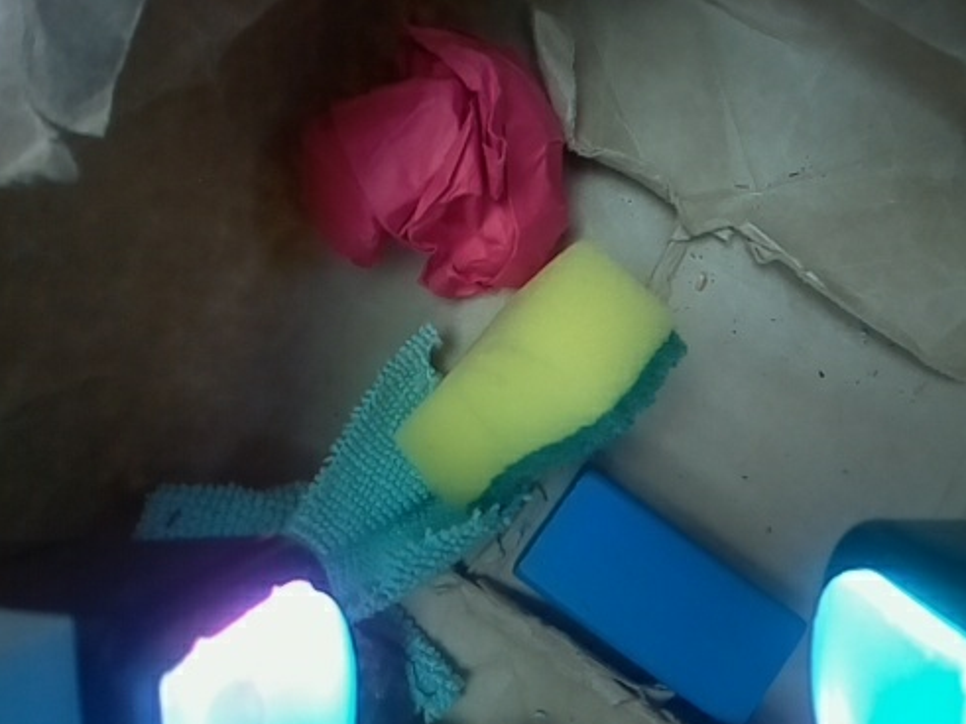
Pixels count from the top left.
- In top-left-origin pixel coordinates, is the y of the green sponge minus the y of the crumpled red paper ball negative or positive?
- Positive
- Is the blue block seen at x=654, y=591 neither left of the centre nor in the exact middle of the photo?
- Yes
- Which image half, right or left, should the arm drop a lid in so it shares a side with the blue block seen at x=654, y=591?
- Right
